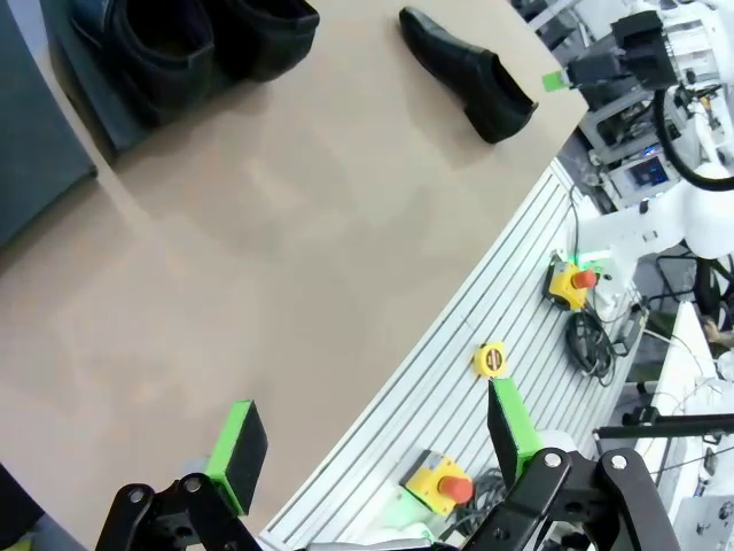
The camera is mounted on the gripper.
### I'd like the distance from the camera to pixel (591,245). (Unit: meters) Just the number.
0.860

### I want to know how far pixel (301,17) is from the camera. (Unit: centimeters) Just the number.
30.6

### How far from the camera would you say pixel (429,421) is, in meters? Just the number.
0.651

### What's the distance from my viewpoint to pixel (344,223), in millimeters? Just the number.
485

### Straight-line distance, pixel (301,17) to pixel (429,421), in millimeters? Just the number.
592

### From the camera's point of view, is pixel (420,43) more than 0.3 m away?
yes

